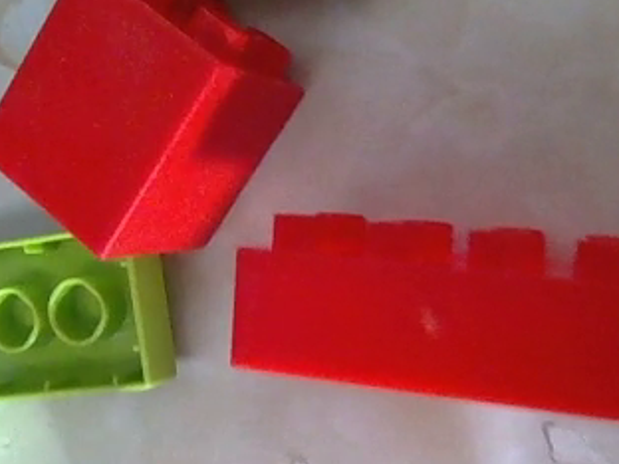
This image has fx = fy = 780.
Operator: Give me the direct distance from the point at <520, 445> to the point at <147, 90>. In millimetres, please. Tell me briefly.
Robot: Measured in 3D, the distance from the point at <520, 445> to the point at <147, 90> is 88 mm.
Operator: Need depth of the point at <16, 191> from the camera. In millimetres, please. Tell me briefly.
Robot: The point at <16, 191> sits 180 mm from the camera.
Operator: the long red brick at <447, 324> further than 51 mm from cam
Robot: yes
